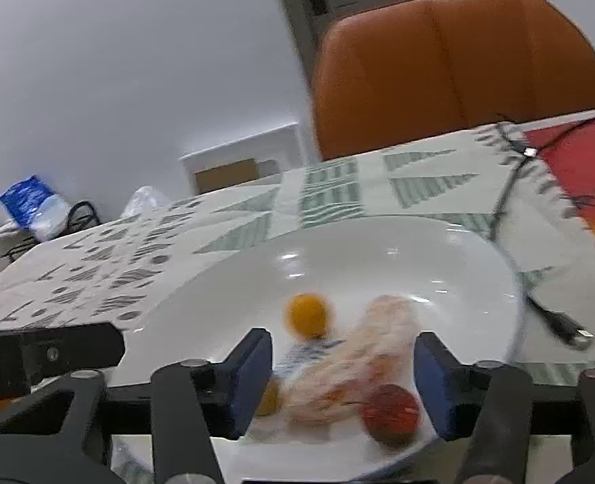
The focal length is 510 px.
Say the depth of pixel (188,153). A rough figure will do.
188 centimeters.
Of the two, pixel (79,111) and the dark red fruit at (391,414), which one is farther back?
Pixel (79,111).
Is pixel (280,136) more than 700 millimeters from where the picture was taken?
Yes.
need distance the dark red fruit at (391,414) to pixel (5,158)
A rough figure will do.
230 centimeters.
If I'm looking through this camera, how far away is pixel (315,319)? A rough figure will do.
28 centimeters.
